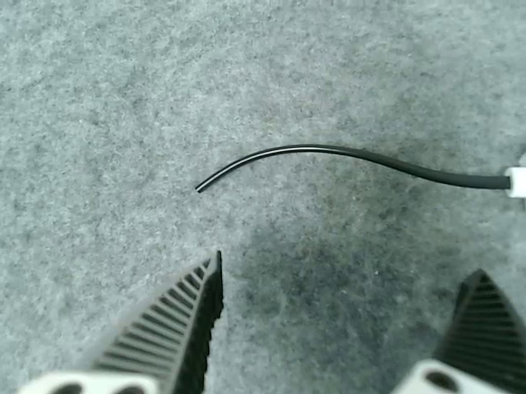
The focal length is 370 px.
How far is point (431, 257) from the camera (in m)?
0.14
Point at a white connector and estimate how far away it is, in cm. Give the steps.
Position in the image: (515, 172)
Opposite edges: (515, 167), (515, 197)
Apparent span = 197 - 167 = 30 px
Physical span: about 1.1 cm
Distance from the camera = focal length * physical span / apparent span = 370 * 1.1 / 30 = 13.6 cm
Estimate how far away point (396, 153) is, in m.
0.16
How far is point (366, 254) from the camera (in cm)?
14.6
